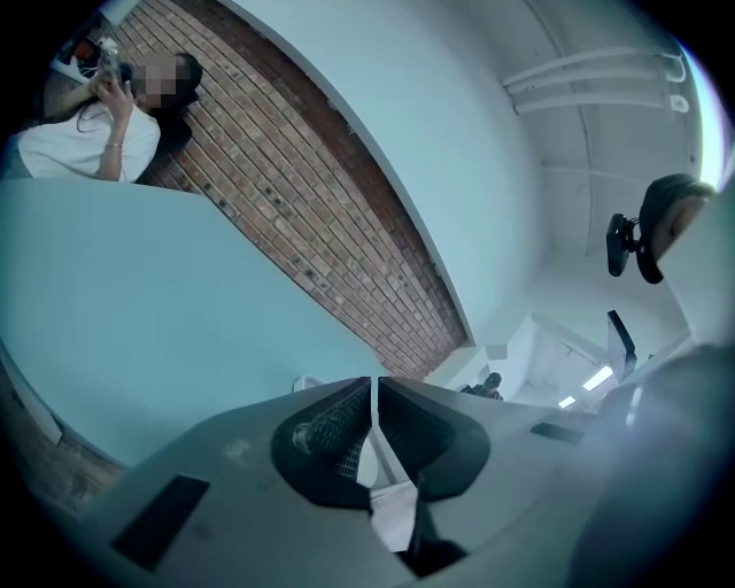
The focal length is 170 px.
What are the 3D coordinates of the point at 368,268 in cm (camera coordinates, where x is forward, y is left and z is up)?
(96.3, 0.9, 14.3)

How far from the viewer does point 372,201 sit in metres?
0.830

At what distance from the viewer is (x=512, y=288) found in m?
1.475

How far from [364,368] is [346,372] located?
205 mm

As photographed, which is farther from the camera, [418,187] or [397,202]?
[397,202]

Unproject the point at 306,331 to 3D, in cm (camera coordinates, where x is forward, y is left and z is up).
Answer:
(54.6, 20.9, -12.4)

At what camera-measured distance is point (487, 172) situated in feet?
2.809

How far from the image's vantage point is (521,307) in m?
1.487

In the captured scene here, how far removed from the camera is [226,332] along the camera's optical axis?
10.04 inches

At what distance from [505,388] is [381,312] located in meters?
3.810

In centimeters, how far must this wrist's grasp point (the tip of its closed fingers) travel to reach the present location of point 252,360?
27.5

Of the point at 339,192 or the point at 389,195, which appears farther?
the point at 389,195

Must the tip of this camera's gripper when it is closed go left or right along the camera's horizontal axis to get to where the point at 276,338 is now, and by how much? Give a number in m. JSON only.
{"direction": "left", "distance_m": 0.229}

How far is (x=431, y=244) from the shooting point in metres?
0.930

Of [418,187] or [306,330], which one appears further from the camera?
[418,187]

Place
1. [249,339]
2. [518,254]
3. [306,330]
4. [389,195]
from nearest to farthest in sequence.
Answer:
1. [249,339]
2. [306,330]
3. [389,195]
4. [518,254]

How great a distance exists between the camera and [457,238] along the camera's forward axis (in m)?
0.950

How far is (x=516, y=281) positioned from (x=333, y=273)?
176.7 centimetres

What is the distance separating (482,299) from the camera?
1.290 metres

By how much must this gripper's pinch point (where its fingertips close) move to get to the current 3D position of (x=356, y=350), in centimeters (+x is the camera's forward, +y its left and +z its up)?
(73.5, 7.3, -23.4)

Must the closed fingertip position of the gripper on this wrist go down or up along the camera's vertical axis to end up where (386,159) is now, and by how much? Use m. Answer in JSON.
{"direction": "up", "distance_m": 0.645}

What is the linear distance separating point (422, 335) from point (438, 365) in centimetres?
58.0

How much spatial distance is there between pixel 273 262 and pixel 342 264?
34.4 centimetres

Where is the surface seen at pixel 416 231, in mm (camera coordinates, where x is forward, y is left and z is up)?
(990, -280, 374)

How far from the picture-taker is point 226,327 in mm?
262

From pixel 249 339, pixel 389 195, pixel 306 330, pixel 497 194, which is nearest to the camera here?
pixel 249 339

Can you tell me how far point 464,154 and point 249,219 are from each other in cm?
116.6
